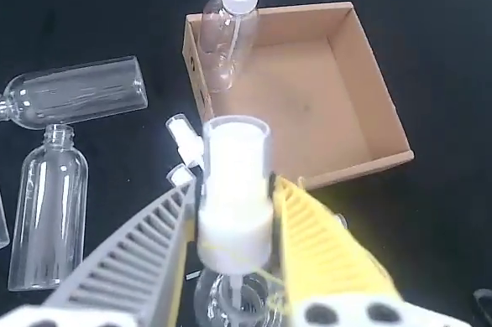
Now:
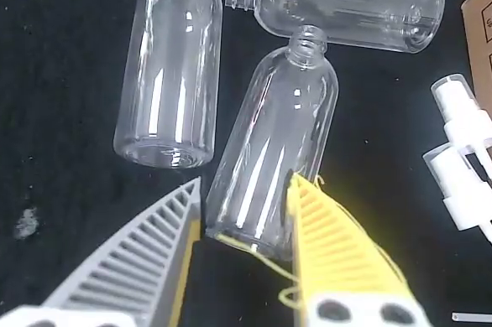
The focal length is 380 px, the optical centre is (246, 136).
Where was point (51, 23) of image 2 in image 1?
out of view
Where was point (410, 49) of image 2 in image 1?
[140, 106]
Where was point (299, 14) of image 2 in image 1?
[48, 114]
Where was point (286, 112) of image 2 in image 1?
[51, 193]
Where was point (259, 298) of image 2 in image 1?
hidden
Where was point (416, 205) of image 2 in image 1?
hidden
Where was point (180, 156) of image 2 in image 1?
out of view
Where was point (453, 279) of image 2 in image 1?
hidden
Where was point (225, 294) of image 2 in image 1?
hidden
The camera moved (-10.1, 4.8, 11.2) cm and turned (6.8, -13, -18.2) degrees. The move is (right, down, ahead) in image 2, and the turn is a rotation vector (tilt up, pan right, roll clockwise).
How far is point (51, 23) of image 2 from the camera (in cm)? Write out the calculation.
In image 1: out of view, so can't triangulate
Depth by eye: about 20.4 cm
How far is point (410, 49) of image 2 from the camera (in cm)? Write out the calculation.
In image 1: (140, 106)
Lens distortion: small
With the camera's turn undone = (140, 106) rotated by (-6.8, 13, 18.2) degrees = (235, 134)
Shift in x = 235 - 410 = -175 px
Pixels from centre = 235 - 246 = -11 px
Depth = (focal length * move right - pixels from centre * move ahead) / shift = (380 * (-10.1) - (-11) * 11.2) / (-175) = (-3838 - (-123.2)) / (-175) = -3714.8 / (-175) = 21.2 cm
